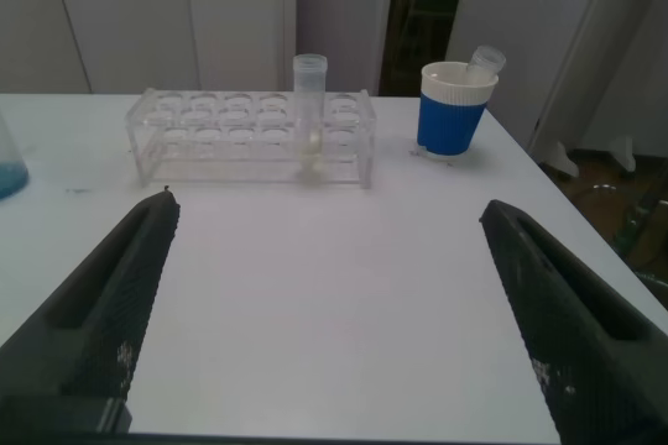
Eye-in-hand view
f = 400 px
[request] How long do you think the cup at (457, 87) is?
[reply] 10.6 cm.
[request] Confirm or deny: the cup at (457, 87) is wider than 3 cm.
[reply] Yes
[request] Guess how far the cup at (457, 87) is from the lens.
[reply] Around 39.6 cm.
